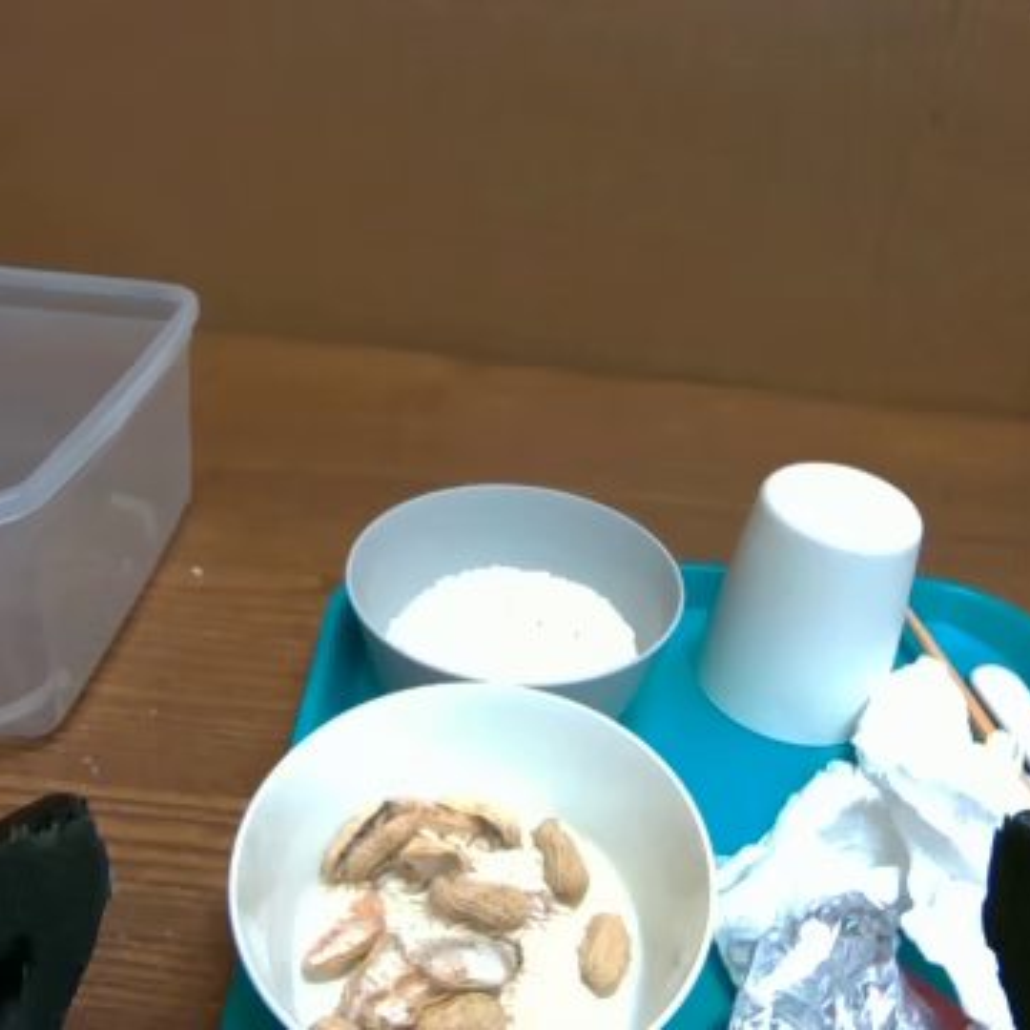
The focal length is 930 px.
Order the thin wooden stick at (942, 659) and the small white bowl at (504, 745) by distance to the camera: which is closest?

small white bowl

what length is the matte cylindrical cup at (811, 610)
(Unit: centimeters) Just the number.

10.1

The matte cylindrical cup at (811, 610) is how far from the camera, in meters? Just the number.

0.315

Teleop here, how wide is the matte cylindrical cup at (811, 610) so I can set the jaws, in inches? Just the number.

2.5

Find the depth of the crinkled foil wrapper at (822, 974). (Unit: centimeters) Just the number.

23.2

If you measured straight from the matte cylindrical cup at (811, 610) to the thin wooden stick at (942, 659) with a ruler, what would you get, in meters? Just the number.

0.076

